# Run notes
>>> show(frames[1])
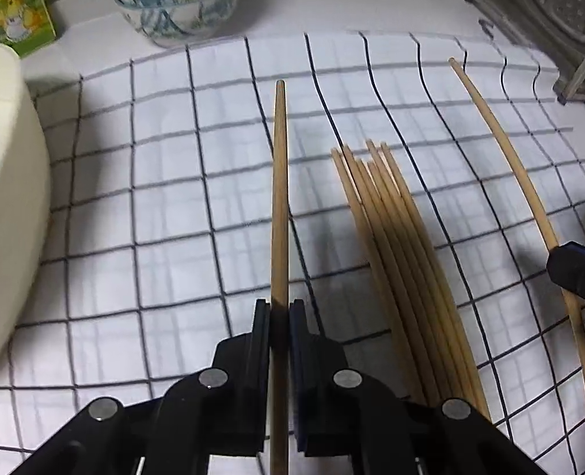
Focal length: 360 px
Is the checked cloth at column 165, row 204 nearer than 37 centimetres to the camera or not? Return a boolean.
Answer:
True
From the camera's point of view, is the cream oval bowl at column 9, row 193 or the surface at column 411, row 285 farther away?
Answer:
The surface at column 411, row 285.
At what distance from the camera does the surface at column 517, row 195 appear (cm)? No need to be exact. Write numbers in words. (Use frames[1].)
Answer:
Twenty-three centimetres.
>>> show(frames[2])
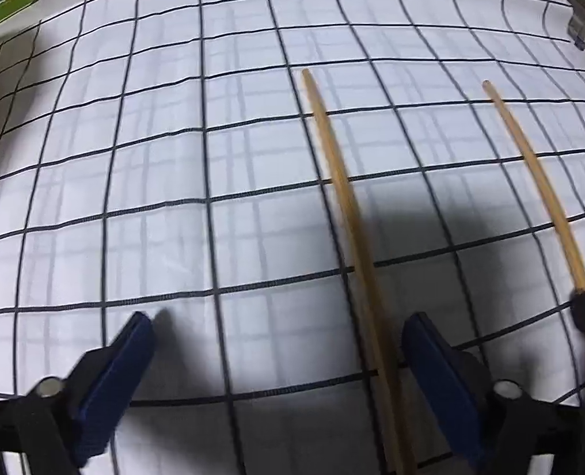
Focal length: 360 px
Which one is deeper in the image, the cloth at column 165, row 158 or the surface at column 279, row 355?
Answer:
The cloth at column 165, row 158.
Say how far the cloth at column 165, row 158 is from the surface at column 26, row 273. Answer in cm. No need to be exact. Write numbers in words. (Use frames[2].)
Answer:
Nine centimetres.
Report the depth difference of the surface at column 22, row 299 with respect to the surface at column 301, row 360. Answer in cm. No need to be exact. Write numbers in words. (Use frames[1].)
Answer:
Seven centimetres.
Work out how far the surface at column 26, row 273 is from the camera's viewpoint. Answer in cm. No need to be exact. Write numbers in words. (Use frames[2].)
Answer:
Thirteen centimetres.
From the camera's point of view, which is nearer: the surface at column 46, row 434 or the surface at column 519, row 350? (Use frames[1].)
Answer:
The surface at column 46, row 434.
